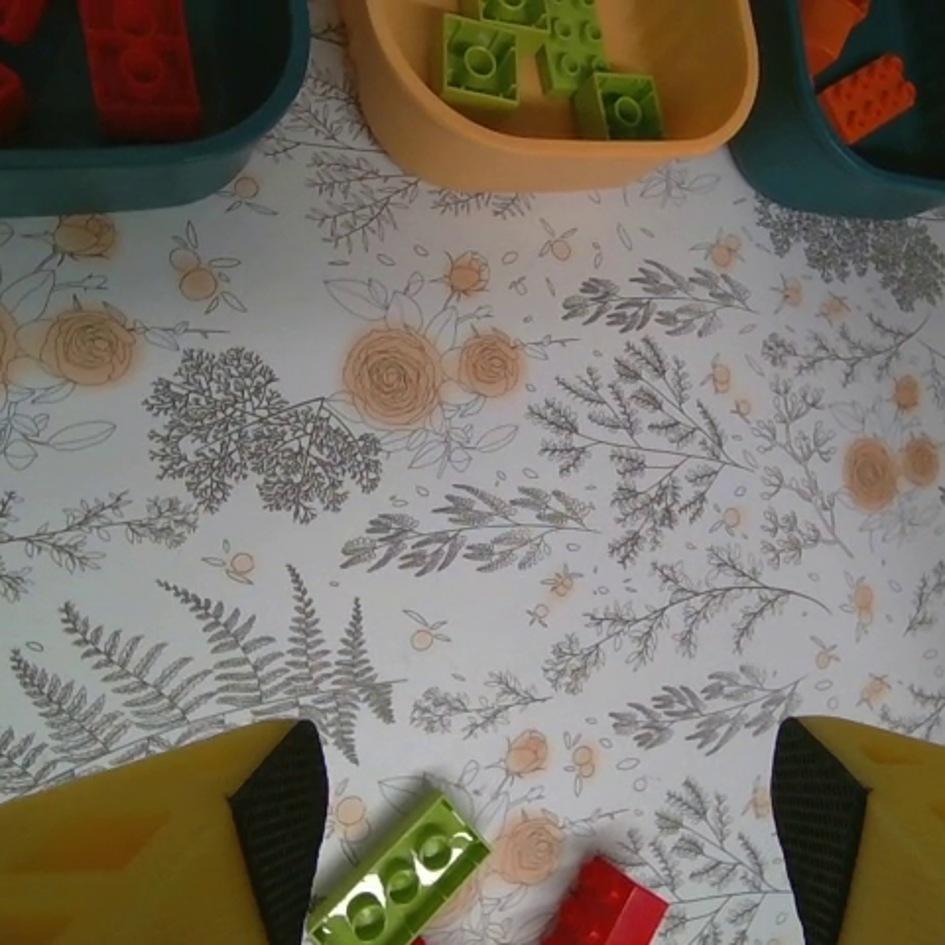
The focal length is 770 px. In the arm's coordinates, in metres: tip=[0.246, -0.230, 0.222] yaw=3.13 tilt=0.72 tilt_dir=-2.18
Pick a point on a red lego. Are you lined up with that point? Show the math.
Red lego: pixel (609, 910)
Spot straight below the gripper: (292, 637)
Gap right in the image: about 0.115 m
Gap up in the image: about -0.106 m
Image right, in the arm's axes = (cos(yaw), sin(yaw)) = (cos(3.13), sin(3.13)) = (-1.000, 0.012)
Image up, in the arm's axes = (-sin(yaw), cos(yaw)) = (-0.012, -1.000)
Move = gap right * image right + gap up * image up = 0.115 * (-1.000, 0.012) + (-0.106) * (-0.012, -1.000) = (-0.114, 0.107) m
New position = tip + move = (0.246, -0.230) + (-0.114, 0.107) = (0.132, -0.123) m
Distance to move = sqrt((-0.114)^2 + 0.107^2) = 0.156 m
Lined up (within 0.02 m)? 0.156 >= 0.02, so no
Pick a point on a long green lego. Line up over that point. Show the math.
Long green lego: pixel (477, 60)
Spot straight below the gripper: (292, 637)
Gap right in the image: about 0.061 m
Gap up in the image: about 0.229 m
Image right, in the arm's axes = (cos(yaw), sin(yaw)) = (cos(3.13), sin(3.13)) = (-1.000, 0.012)
Image up, in the arm's axes = (-sin(yaw), cos(yaw)) = (-0.012, -1.000)
Move = gap right * image right + gap up * image up = 0.061 * (-1.000, 0.012) + 0.229 * (-0.012, -1.000) = (-0.064, -0.228) m
New position = tip + move = (0.246, -0.230) + (-0.064, -0.228) = (0.182, -0.458) m
Distance to move = sqrt((-0.064)^2 + (-0.228)^2) = 0.237 m
Lined up before moving (within 0.02 m)? 0.237 >= 0.02, so no
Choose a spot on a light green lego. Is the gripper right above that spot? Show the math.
Light green lego: pixel (617, 103)
Spot straight below the gripper: (292, 637)
Gap right in the image: about 0.124 m
Gap up in the image: about 0.224 m
Image right, in the arm's axes = (cos(yaw), sin(yaw)) = (cos(3.13), sin(3.13)) = (-1.000, 0.012)
Image up, in the arm's axes = (-sin(yaw), cos(yaw)) = (-0.012, -1.000)
Move = gap right * image right + gap up * image up = 0.124 * (-1.000, 0.012) + 0.224 * (-0.012, -1.000) = (-0.127, -0.223) m
New position = tip + move = (0.246, -0.230) + (-0.127, -0.223) = (0.119, -0.453) m
Distance to move = sqrt((-0.127)^2 + (-0.223)^2) = 0.257 m
Lined up (within 0.02 m)? 0.257 >= 0.02, so no
